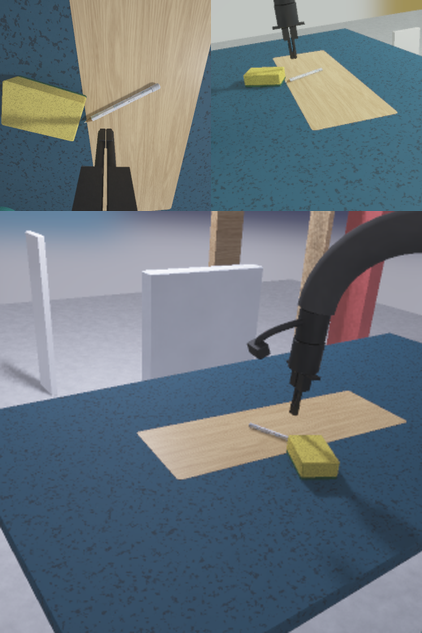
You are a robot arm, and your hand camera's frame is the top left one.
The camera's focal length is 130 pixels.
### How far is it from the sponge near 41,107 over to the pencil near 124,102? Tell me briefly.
13.3 centimeters

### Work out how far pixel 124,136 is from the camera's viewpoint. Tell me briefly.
Looks like 26.6 centimeters.

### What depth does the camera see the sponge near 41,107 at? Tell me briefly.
19.0 centimeters or so.

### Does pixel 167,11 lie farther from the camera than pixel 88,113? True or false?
False.

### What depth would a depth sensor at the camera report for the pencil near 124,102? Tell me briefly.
Roughly 22.4 centimeters from the viewpoint.

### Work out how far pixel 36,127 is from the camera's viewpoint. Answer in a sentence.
Its depth is about 20.3 centimeters.

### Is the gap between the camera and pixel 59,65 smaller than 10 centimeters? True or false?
False.

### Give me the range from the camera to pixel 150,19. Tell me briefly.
Estimated at 18.4 centimeters.

